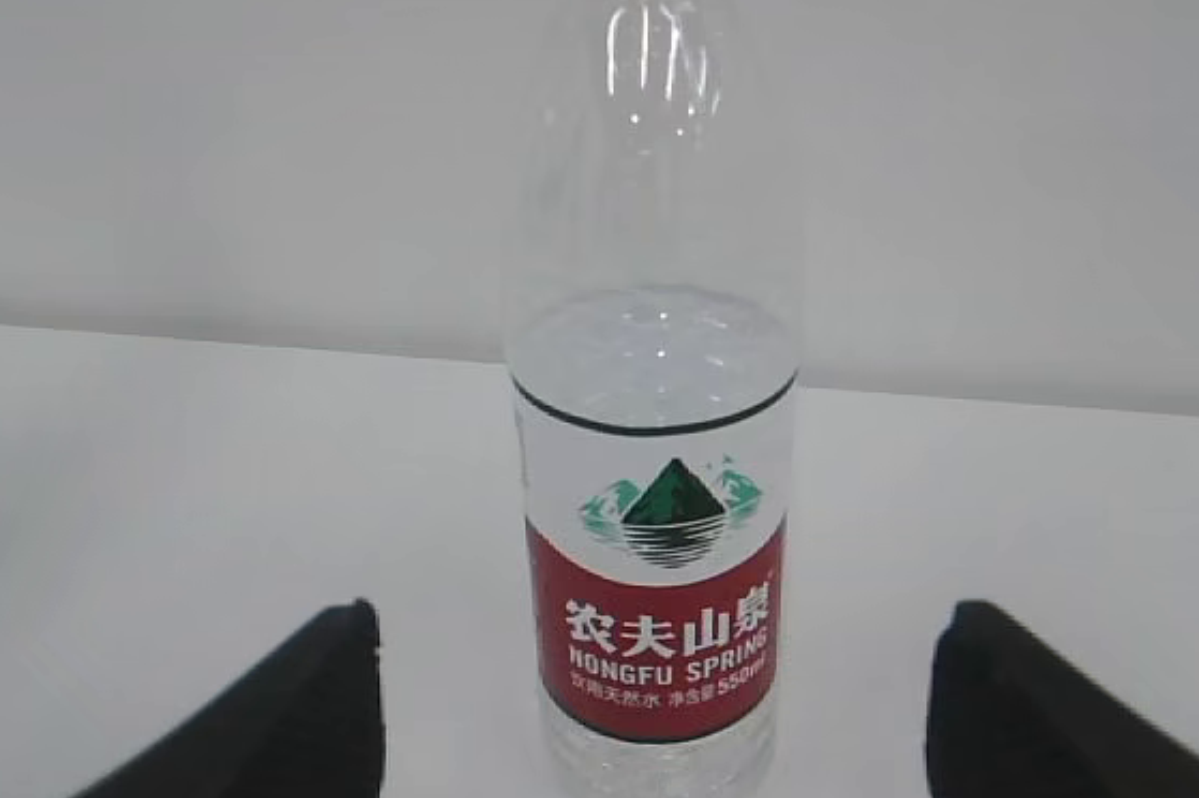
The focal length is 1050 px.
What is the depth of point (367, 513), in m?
0.389
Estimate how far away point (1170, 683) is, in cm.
31.4
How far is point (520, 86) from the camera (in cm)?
42.3
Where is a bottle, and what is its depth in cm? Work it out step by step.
Position in the image: (657, 273)
Endpoints: (515, 382), (792, 390)
Size in pixels = √((792 − 515)² + (390 − 382)²) = 277 px
Real size ≈ 5.7 cm
Distance from the camera = focal length × real size / size in pixels = 1050 × 5.7 / 277 = 21.6 cm
